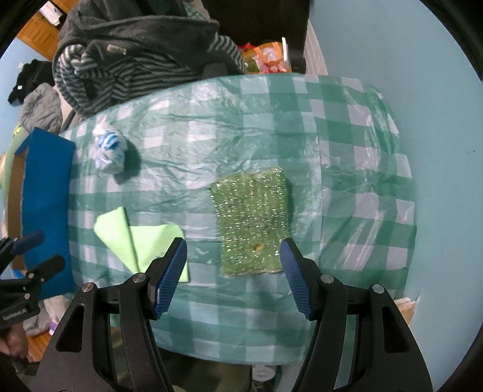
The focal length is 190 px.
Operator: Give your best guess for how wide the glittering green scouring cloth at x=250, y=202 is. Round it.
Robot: 7 cm
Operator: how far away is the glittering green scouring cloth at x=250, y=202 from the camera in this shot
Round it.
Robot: 19 cm
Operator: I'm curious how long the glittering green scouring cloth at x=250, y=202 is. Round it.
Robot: 11 cm
